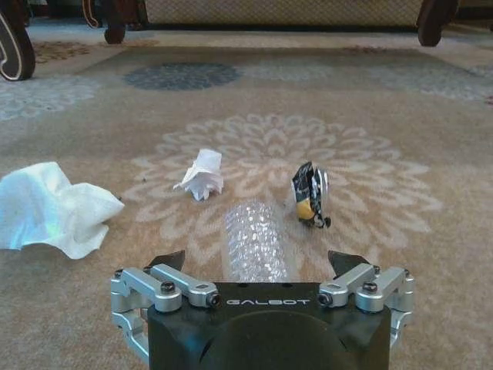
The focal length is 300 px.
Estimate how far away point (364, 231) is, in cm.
34.8
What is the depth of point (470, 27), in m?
2.054
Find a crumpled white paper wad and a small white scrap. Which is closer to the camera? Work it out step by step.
Crumpled white paper wad: at (50, 209), depth ≈ 30.2 cm
Small white scrap: at (201, 175), depth ≈ 38.3 cm
Compare the depths: 30.2 < 38.3
Closer to the camera: crumpled white paper wad
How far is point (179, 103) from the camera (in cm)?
72.5
